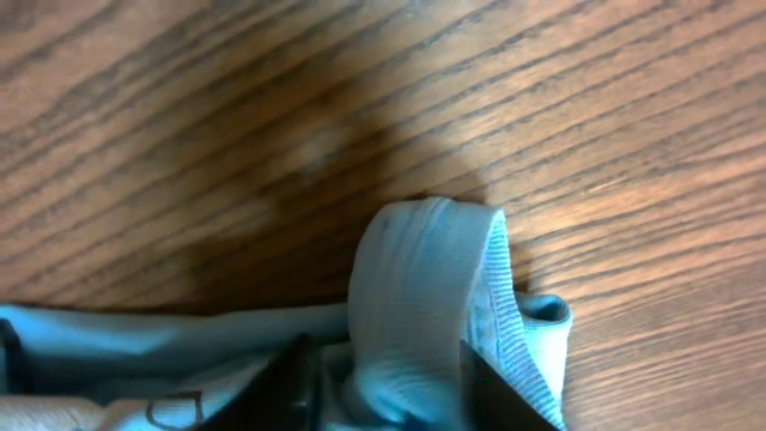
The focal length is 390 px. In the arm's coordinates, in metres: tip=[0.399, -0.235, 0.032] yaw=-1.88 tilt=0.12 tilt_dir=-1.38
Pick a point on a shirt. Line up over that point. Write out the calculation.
Shirt: at (419, 275)
Spot straight below the gripper: (381, 354)
Gap right in the image ≈ 0.010 m
Gap up in the image ≈ 0.018 m
Image right, in the arm's axes = (cos(yaw), sin(yaw)) = (cos(-1.88), sin(-1.88)) = (-0.304, -0.953)
Image up, in the arm's axes = (-sin(yaw), cos(yaw)) = (0.953, -0.304)
Move = gap right * image right + gap up * image up = 0.010 * (-0.304, -0.953) + 0.018 * (0.953, -0.304) = (0.014, -0.015) m
Goal = tip + move = (0.399, -0.235) + (0.014, -0.015) = (0.413, -0.250) m
Length of the move = sqrt(0.014^2 + (-0.015)^2) = 0.021 m
Lined up already (within 0.02 m)? 0.021 >= 0.02, so no
